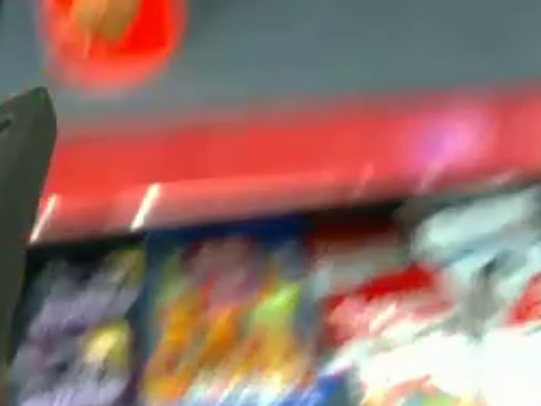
The front-to-back separation from the spot at (x=35, y=105) back to the spot at (x=526, y=144) is 223mm.
The distance from the spot at (x=337, y=387) to the spot at (x=227, y=376) is 105mm.
Measured from the camera, the farther of the spot at (x=227, y=376) and the spot at (x=392, y=77) is the spot at (x=227, y=376).
In camera coordinates, the spot at (x=283, y=150) has a depth of 322mm.
Relative to the camera, the spot at (x=337, y=387) sits at a depth of 670mm.
In camera coordinates, the spot at (x=426, y=27) has a depth of 368mm.
